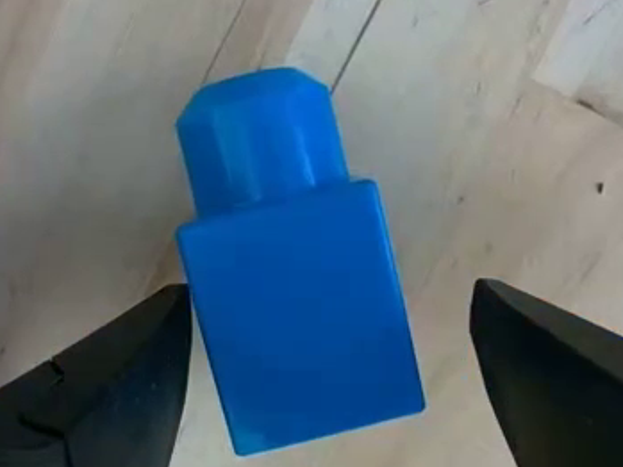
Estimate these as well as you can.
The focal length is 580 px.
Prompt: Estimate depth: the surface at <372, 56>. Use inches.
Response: 4.4 inches

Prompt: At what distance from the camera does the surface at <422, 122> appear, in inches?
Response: 4.5 inches

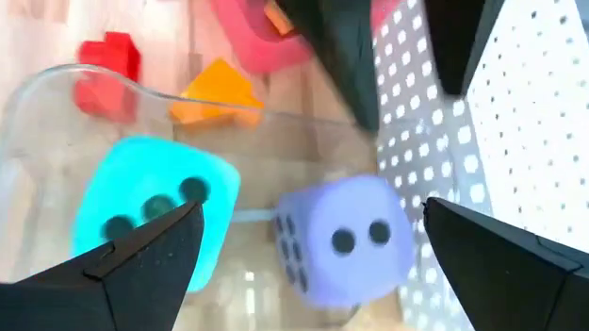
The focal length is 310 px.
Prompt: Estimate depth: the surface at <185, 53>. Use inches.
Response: 11.1 inches

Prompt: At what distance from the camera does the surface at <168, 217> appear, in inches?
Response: 3.5 inches

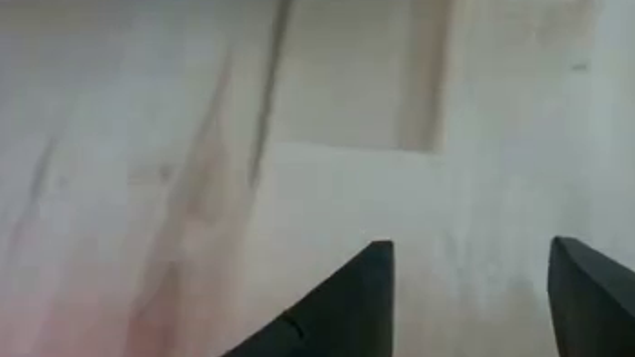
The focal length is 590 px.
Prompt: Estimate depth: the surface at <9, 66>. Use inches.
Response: 6.9 inches

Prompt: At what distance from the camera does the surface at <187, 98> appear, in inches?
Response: 6.3 inches

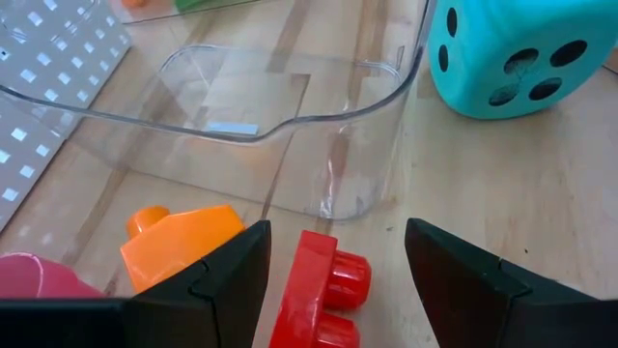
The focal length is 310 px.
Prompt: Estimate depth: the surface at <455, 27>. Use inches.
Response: 7.5 inches

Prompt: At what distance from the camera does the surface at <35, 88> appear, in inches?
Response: 9.4 inches

